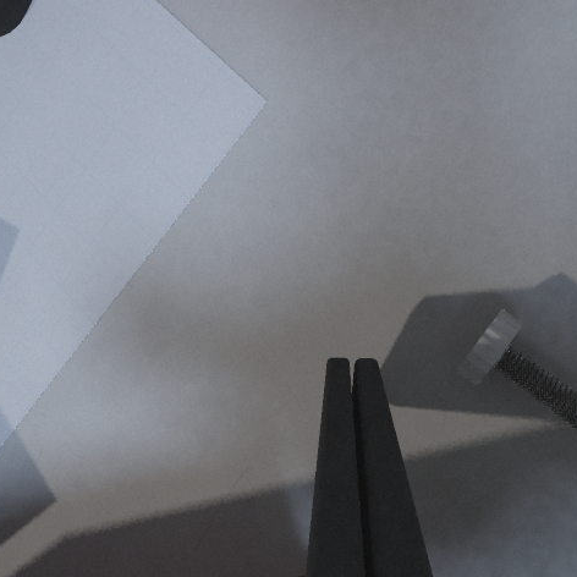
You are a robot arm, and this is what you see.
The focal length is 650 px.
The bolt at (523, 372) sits 33 millimeters from the gripper's fingertips.
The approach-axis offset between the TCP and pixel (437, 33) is 39 millimeters.
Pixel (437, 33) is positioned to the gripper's right.
